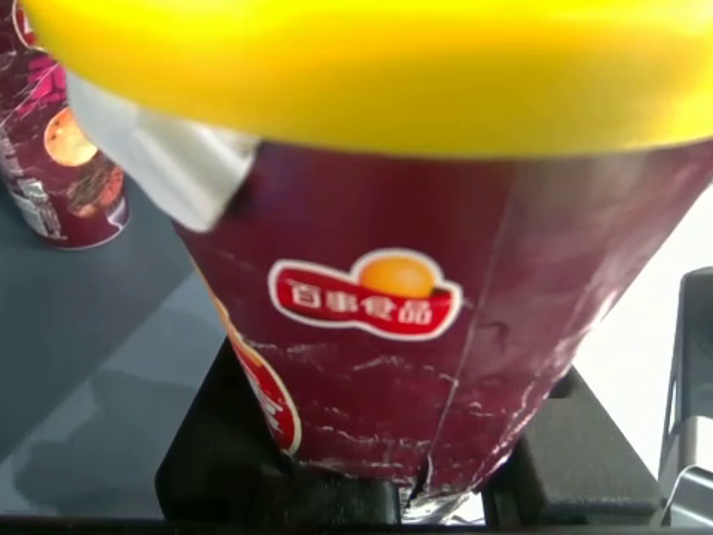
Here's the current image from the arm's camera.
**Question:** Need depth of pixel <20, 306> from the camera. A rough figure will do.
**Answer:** It's 27cm away.

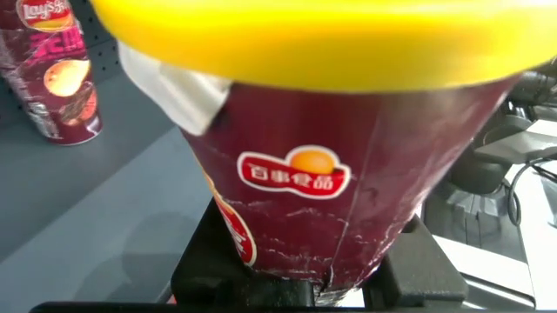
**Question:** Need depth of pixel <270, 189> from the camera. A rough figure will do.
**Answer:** It's 5cm away.

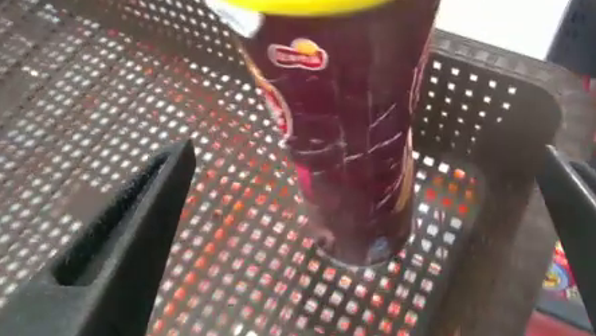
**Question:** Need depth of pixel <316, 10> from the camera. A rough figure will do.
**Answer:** It's 10cm away.

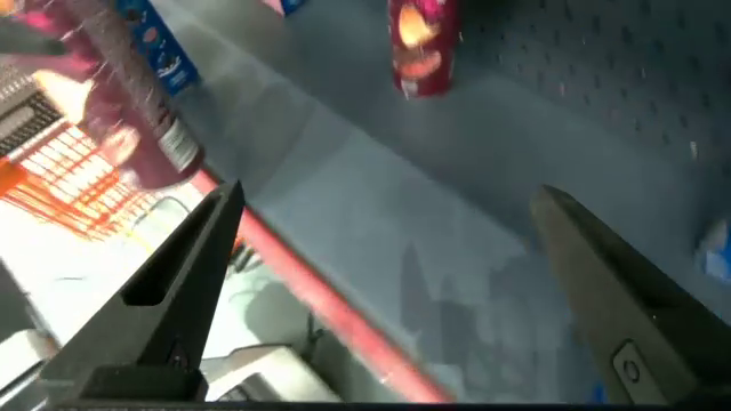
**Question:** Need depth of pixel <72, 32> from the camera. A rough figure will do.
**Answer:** It's 21cm away.

